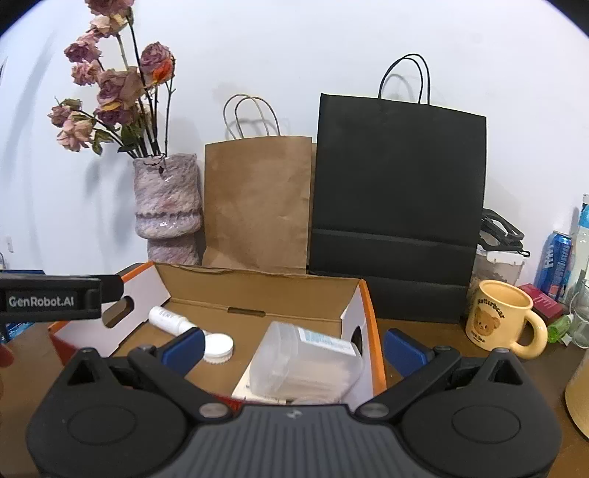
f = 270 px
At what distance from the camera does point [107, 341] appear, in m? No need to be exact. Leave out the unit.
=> 0.27
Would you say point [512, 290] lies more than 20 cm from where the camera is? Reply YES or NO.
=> YES
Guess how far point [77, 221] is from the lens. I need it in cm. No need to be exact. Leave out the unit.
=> 64
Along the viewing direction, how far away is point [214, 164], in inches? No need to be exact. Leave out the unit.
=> 18
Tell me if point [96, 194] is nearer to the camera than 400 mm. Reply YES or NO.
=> NO
